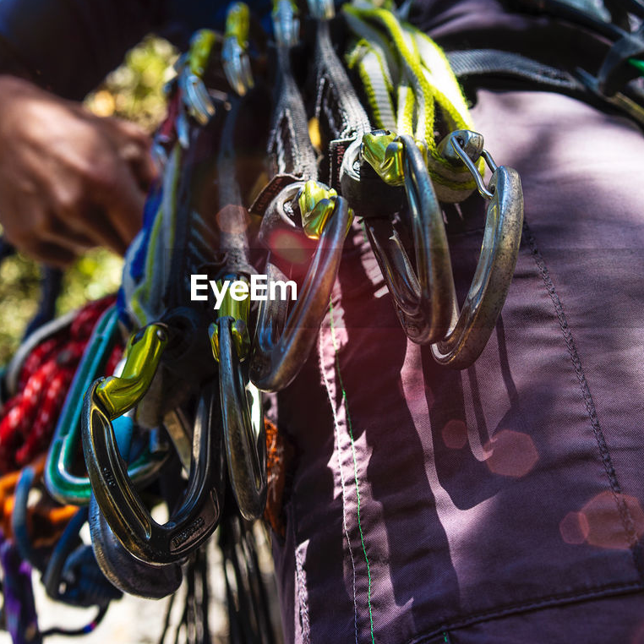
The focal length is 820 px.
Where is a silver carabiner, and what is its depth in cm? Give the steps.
Location: (488, 256)
Edges: (469, 365), (482, 138)
Span in pixels = √((482 − 469)² + (365 − 138)²) = 227 px
True span ≈ 8.6 cm
Distance from the camera = focal length × true span ÷ span in pixels = 820 × 8.6 ÷ 227 = 31.1 cm
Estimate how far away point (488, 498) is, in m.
0.32
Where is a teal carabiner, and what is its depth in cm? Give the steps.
Location: (73, 417)
Edges: (77, 504), (110, 308)
Span in pixels = √((110 − 77)² + (504 − 308)²) = 199 px
True span ≈ 10.4 cm
Distance from the camera = focal length × true span ÷ span in pixels = 820 × 10.4 ÷ 199 = 42.9 cm
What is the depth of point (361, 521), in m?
0.35
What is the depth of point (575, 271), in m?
0.37
